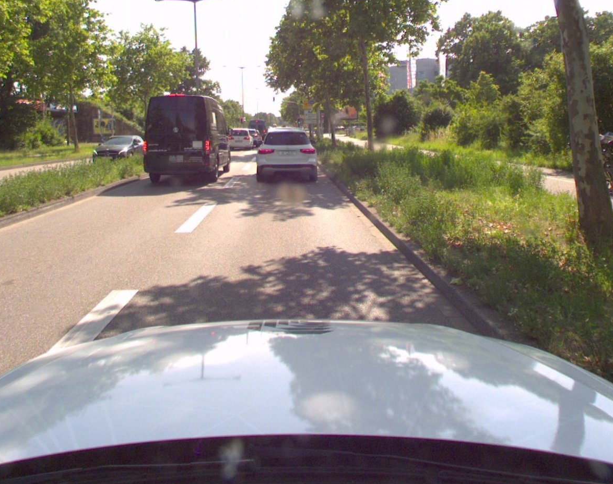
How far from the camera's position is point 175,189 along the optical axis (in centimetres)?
1311

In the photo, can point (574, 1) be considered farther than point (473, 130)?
No

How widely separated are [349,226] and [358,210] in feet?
5.52

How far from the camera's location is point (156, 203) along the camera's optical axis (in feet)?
35.6

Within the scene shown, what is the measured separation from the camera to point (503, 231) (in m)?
6.80

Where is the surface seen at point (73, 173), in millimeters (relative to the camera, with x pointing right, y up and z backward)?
(-5691, 1611, -11956)

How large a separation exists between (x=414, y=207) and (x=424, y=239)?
1249 mm

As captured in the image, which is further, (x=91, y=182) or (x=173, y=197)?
(x=91, y=182)

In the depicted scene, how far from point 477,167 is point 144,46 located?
46035 mm

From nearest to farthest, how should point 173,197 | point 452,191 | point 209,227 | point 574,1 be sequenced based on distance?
point 574,1
point 209,227
point 452,191
point 173,197

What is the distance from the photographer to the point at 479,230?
692 cm

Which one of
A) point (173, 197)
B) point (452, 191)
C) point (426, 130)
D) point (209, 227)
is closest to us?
point (209, 227)

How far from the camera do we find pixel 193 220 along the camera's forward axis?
28.3 ft

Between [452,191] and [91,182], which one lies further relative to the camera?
[91,182]

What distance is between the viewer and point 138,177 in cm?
1563

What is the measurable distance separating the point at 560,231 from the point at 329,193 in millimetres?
6343

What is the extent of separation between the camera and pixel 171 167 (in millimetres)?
13509

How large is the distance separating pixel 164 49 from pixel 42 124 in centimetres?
1518

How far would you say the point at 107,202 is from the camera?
1103cm

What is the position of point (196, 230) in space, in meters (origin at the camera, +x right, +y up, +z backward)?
(-1.69, 0.18, -7.72)

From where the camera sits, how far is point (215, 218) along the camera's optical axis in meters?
8.94

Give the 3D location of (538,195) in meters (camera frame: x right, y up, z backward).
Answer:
(4.51, 0.94, -10.23)

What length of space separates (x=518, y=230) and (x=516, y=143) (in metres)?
19.6
